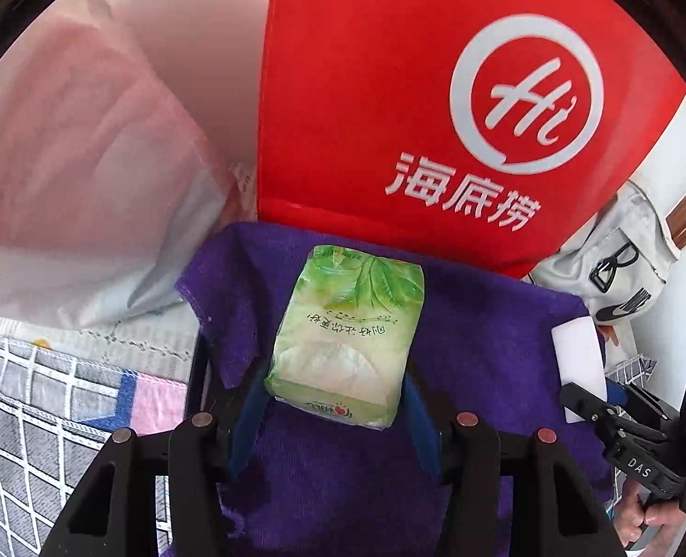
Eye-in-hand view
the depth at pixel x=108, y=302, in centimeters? Maybe 11.2 centimeters.
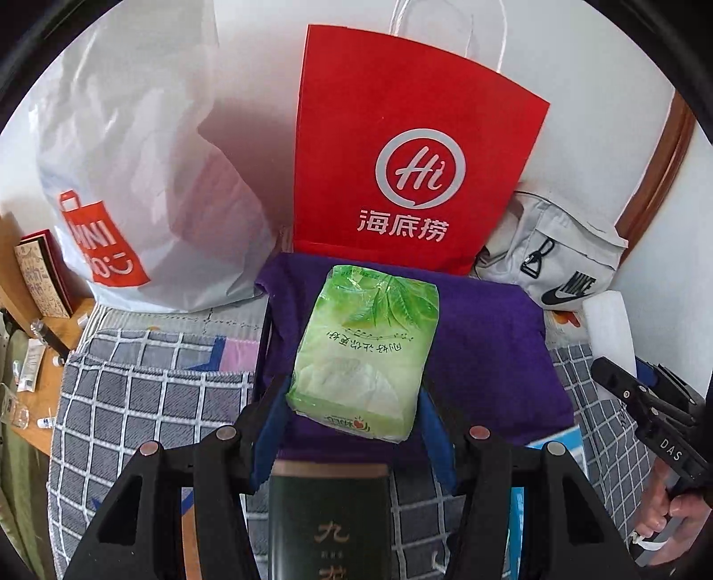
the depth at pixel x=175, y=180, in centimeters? Maybe 13.4 centimeters.
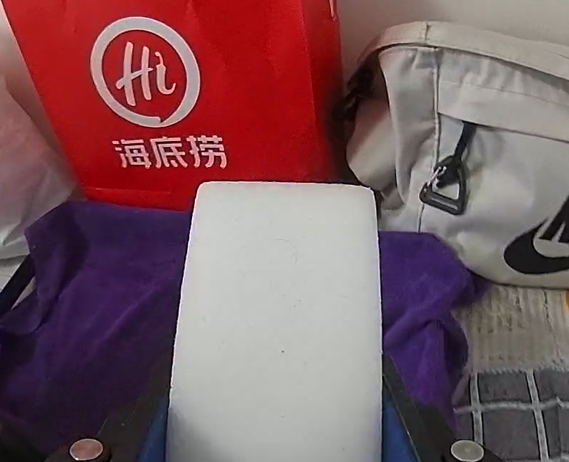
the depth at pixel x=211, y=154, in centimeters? Maybe 31.3 centimeters.
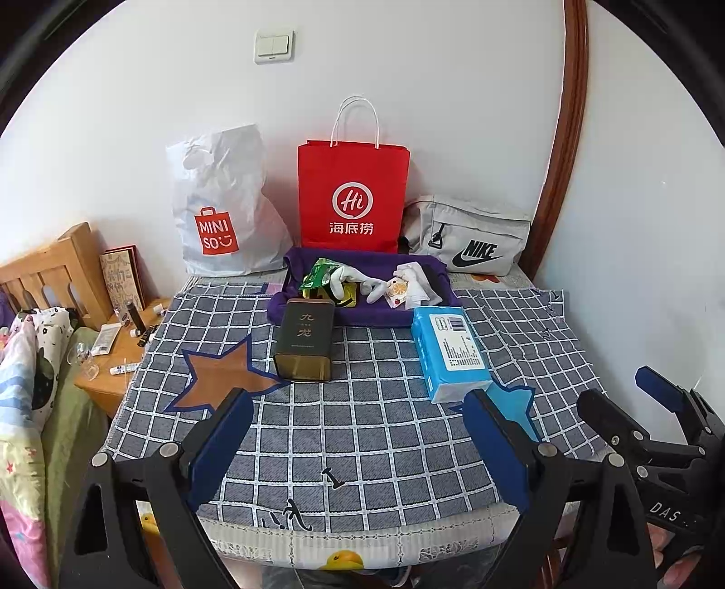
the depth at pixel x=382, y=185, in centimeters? Maybe 53.8 centimeters.
